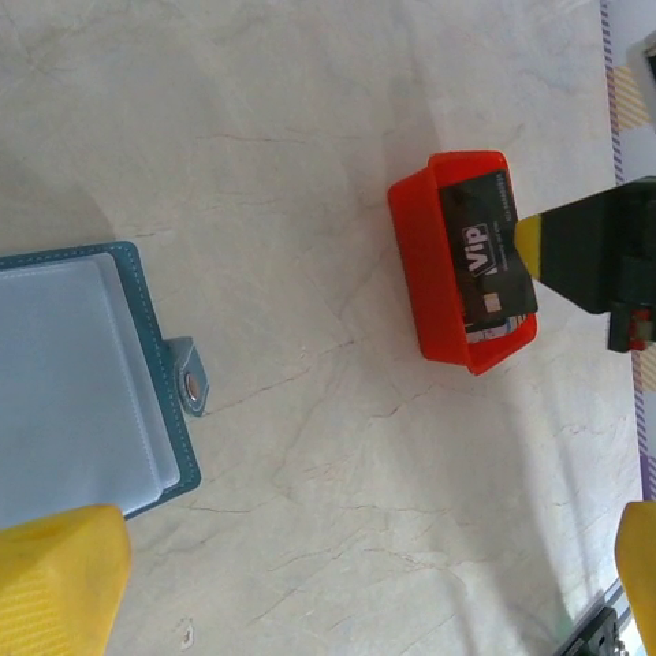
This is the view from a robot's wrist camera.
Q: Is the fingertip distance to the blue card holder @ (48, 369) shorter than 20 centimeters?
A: yep
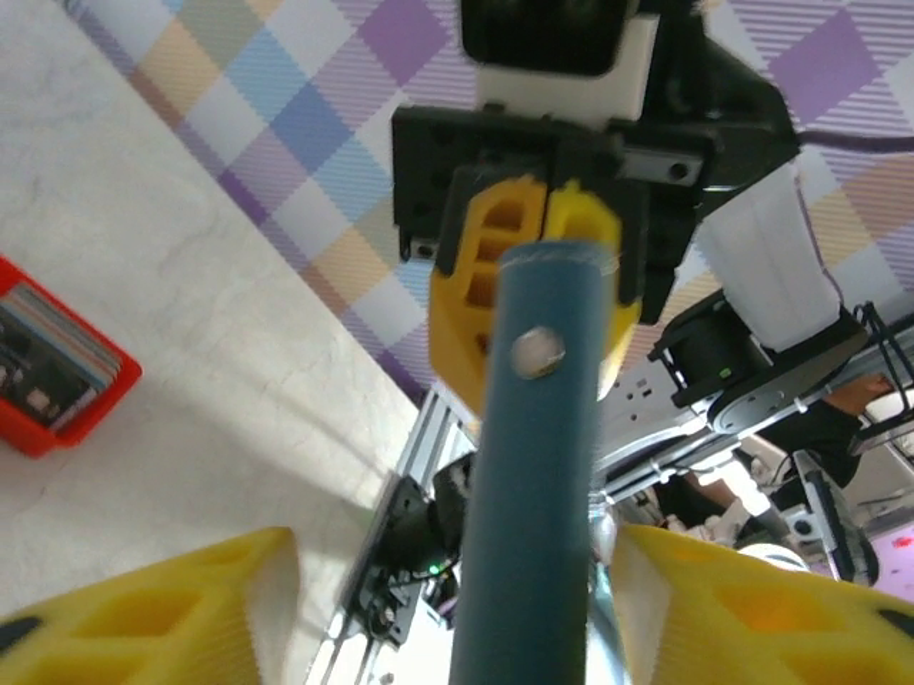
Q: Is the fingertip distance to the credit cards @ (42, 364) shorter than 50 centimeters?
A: yep
